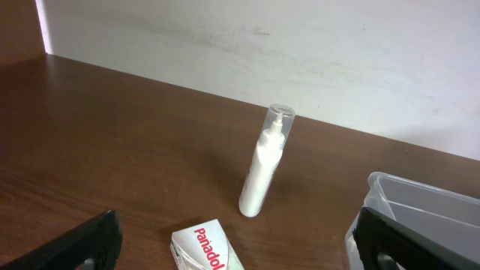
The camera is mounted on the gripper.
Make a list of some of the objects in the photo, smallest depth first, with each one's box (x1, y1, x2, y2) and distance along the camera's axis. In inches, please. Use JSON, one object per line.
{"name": "white Panadol box", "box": [170, 220, 244, 270], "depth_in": 9.1}
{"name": "white plastic bottle", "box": [239, 104, 295, 218], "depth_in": 10.1}
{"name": "clear plastic container", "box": [345, 172, 480, 270], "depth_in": 11.0}

